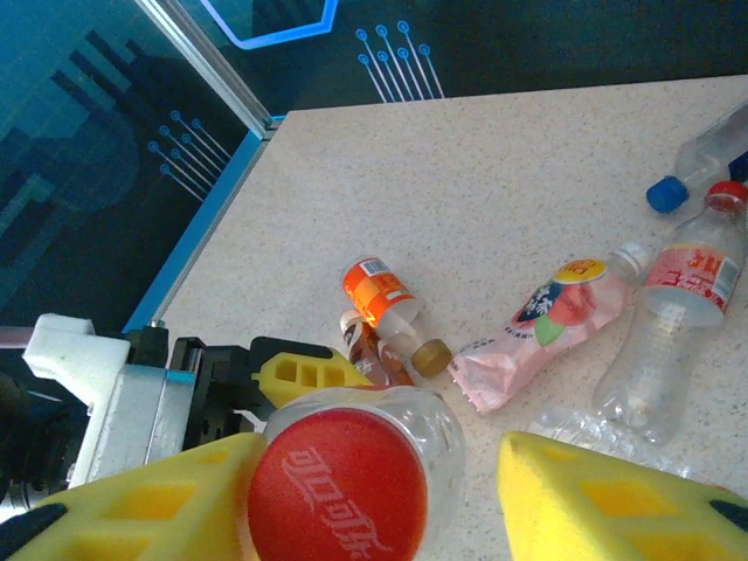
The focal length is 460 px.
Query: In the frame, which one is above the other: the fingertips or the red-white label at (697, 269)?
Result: the red-white label at (697, 269)
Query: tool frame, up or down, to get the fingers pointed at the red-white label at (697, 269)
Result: down
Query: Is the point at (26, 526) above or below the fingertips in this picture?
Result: below
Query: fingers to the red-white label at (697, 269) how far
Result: 37.4 cm
